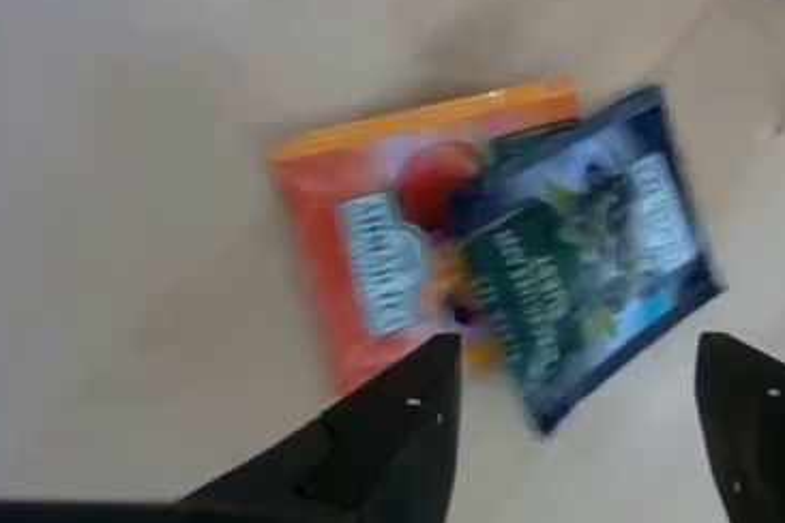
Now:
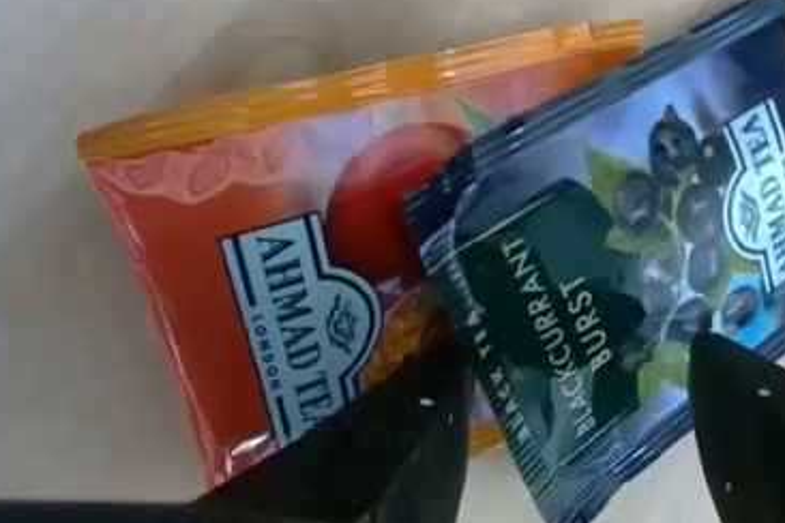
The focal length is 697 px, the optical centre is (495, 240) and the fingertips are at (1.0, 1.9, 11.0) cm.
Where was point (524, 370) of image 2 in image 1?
[513, 314]
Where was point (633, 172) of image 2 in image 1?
[575, 193]
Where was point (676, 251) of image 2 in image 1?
[605, 244]
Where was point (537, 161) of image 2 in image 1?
[518, 185]
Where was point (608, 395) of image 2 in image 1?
[566, 336]
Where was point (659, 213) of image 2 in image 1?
[593, 219]
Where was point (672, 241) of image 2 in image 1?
[602, 237]
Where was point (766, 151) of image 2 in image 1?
[657, 183]
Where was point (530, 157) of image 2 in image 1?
[514, 182]
